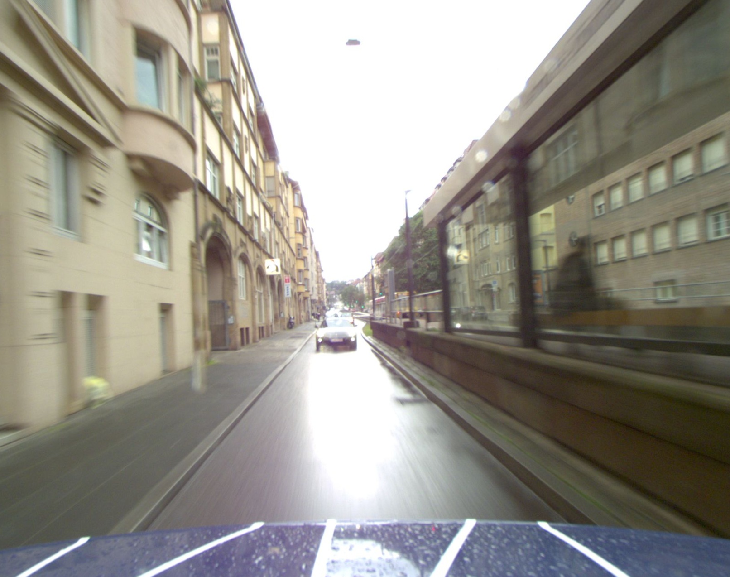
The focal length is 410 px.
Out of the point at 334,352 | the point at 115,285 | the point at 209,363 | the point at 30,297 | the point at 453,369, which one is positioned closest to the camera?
the point at 30,297

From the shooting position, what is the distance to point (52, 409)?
5433 mm

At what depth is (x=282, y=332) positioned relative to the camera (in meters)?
30.5

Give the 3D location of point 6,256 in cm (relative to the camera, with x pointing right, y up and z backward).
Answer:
(-467, 41, -503)

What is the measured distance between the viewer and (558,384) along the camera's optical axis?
3.90m

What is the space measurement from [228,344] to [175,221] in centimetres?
690

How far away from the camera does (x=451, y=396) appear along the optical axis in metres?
7.12

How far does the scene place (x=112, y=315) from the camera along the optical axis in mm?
7588

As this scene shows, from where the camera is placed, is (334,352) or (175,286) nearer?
(175,286)

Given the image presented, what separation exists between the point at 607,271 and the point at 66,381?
104ft

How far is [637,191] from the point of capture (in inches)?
1078

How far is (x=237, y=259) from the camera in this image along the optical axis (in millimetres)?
17680

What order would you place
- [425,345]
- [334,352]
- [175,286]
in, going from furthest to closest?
1. [334,352]
2. [175,286]
3. [425,345]

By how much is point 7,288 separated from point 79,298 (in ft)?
5.29

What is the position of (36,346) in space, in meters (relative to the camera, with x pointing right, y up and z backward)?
(-4.52, -0.79, -5.25)

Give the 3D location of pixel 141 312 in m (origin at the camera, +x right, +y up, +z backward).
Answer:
(-4.98, -0.54, -8.75)

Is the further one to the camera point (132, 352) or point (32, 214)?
point (132, 352)

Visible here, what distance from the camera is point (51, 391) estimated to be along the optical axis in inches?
215

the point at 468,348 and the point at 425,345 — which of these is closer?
the point at 468,348

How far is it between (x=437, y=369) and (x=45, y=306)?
701 cm

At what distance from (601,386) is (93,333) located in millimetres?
7901

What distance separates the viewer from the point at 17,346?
195 inches

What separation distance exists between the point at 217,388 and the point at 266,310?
17.1 meters
